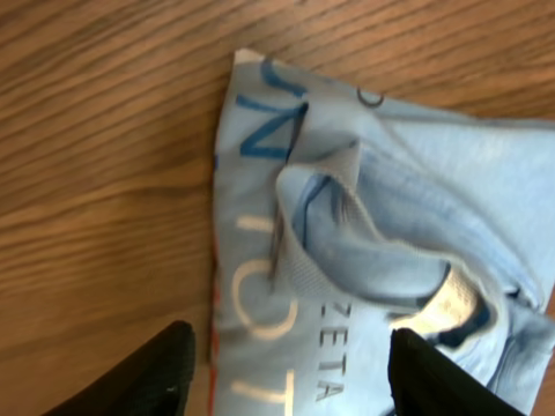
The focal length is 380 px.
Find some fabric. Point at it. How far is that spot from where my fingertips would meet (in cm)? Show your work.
Where the fingertips would meet: pixel (291, 341), depth ≈ 9.5 cm
Fabric: pixel (382, 192), depth ≈ 17.5 cm
Ahead = object depth − fingertip depth = 17.5 − 9.5 = 8.0 cm
Right of the fingertips ≈ 4.1 cm
Down from the fingertips ≈ -4.1 cm
Straight-line distance = √(ahead² + right² + down²) = √(8.0² + 4.1² + (-4.1)²) = 9.9 cm
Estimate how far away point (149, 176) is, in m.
0.193
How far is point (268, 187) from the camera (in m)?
0.174
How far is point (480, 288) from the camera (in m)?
0.183
